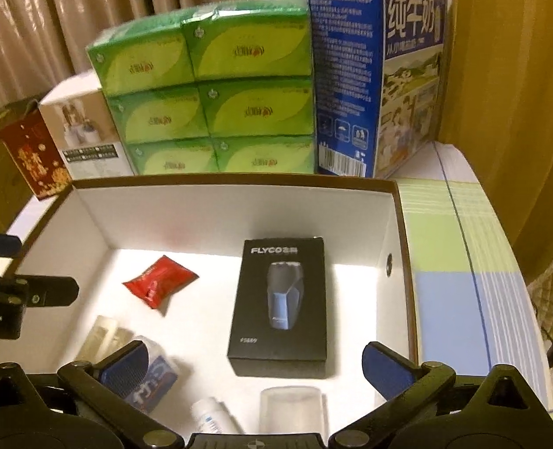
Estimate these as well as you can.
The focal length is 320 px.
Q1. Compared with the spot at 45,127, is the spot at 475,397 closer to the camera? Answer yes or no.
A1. Yes.

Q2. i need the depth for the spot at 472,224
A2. 38cm.

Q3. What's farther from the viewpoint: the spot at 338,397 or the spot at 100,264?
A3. The spot at 100,264.

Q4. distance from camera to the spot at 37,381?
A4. 6cm.

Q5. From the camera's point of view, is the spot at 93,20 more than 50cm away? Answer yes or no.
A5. Yes.

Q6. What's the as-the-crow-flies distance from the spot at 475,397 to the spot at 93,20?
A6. 158cm.

